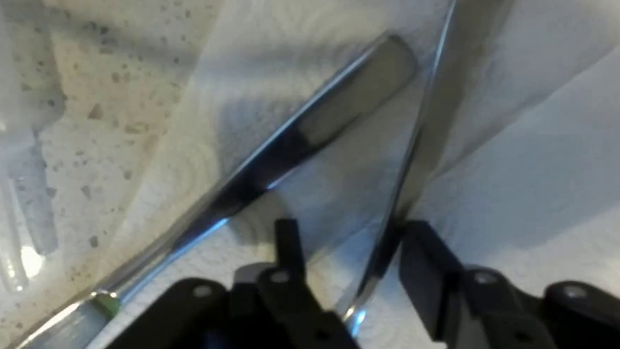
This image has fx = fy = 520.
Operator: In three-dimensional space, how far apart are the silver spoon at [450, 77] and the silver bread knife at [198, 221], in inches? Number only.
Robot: 3.5
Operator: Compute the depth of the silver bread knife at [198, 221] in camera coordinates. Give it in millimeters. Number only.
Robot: 157
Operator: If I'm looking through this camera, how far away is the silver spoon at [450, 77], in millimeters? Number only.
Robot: 163
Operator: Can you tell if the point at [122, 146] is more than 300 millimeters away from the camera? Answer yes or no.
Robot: no
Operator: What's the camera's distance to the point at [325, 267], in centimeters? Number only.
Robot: 17.0
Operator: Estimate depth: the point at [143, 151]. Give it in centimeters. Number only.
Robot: 15.2
